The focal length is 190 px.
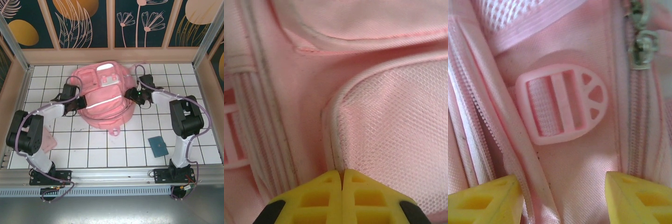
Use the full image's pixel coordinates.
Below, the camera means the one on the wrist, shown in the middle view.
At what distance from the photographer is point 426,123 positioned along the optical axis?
10.5cm

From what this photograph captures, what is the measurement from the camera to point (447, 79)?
108mm

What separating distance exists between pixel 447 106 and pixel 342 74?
0.213 ft

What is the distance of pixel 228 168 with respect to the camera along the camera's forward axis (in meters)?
0.101

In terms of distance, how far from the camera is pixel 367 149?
10.0 cm

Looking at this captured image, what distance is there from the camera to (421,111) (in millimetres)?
105

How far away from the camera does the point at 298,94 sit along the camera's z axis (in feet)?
0.337

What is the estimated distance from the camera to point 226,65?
0.321 feet

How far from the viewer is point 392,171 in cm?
10.3

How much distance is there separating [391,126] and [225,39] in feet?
0.324

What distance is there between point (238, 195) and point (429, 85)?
12.5 centimetres

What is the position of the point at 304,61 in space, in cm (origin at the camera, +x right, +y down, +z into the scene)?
(-1.8, -2.9, 10.5)

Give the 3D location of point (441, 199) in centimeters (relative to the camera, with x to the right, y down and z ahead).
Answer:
(6.3, 5.2, 10.7)

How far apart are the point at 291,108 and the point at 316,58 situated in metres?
0.032
